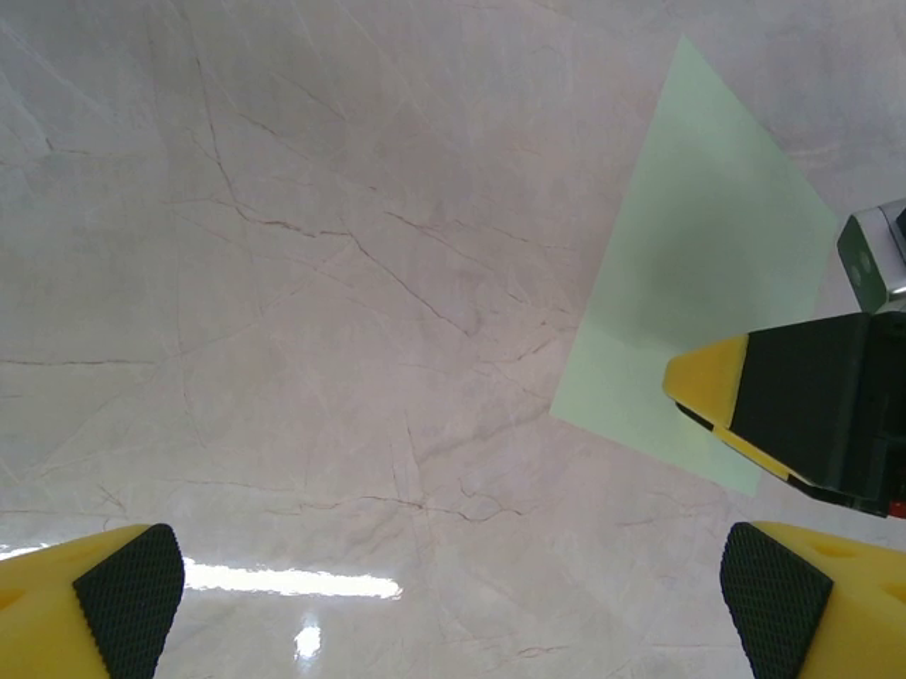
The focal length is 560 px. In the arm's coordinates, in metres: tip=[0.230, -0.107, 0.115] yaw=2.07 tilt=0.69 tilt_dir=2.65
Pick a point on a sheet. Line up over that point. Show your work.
Sheet: pixel (708, 241)
Where the gripper would land: (268, 428)
Offset right in the image ≈ 0.227 m
Offset up in the image ≈ 0.066 m
Image right, in the arm's axes = (cos(yaw), sin(yaw)) = (cos(2.07), sin(2.07)) = (-0.479, 0.878)
Image up, in the arm's axes = (-sin(yaw), cos(yaw)) = (-0.878, -0.479)
Move = offset right * image right + offset up * image up = 0.227 * (-0.479, 0.878) + 0.066 * (-0.878, -0.479) = (-0.167, 0.168) m
New position = tip + move = (0.230, -0.107) + (-0.167, 0.168) = (0.063, 0.061) m
Length of the move = sqrt((-0.167)^2 + 0.168^2) = 0.237 m
Lined up already (within 0.02 m)? 0.237 >= 0.02, so no
